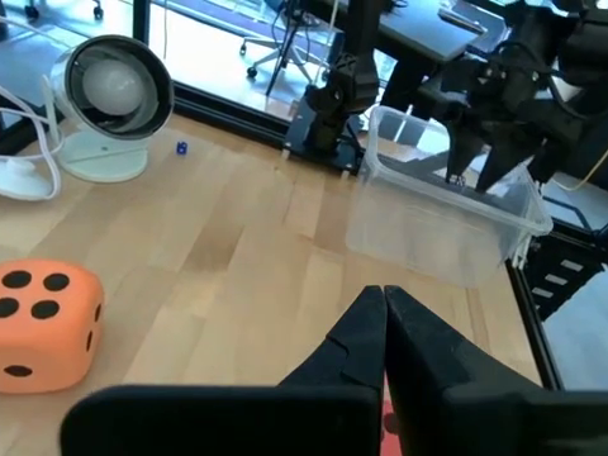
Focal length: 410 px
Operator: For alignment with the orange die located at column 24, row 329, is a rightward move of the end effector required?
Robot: No.
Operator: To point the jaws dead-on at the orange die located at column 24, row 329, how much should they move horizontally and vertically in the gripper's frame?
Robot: Left 23.3 cm / down 10.6 cm.
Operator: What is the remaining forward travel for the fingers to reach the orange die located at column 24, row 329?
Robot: 14.7 cm.
